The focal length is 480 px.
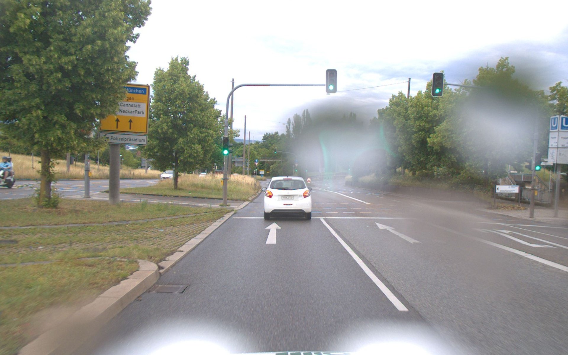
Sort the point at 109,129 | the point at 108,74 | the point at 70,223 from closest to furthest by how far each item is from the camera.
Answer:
1. the point at 70,223
2. the point at 108,74
3. the point at 109,129

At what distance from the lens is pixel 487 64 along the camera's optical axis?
102 feet

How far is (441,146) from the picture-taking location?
40024 millimetres

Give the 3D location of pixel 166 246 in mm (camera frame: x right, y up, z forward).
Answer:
(-2431, -1373, 9521)

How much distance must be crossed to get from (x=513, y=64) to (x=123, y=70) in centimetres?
2496

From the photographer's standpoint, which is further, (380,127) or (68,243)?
(380,127)

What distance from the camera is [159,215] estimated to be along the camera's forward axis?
15047 mm

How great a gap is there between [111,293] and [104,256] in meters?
2.61

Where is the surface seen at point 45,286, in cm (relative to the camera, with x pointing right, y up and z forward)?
(-292, -128, 573)

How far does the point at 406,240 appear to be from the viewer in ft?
36.3

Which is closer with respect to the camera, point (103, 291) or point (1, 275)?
point (103, 291)

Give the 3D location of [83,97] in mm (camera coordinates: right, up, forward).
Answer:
(-5999, 2149, 13961)

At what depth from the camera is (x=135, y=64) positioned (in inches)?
560

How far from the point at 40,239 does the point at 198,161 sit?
2339 cm

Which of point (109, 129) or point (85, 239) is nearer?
point (85, 239)

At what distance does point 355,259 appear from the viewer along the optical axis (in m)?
8.65

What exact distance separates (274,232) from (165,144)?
64.1 feet

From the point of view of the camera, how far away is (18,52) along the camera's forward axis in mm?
13093

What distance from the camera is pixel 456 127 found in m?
30.9

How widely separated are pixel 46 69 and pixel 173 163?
2006cm

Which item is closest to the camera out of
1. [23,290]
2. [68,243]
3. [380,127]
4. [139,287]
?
[23,290]

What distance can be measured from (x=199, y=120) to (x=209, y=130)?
1.02 meters

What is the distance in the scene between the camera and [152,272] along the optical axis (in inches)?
270
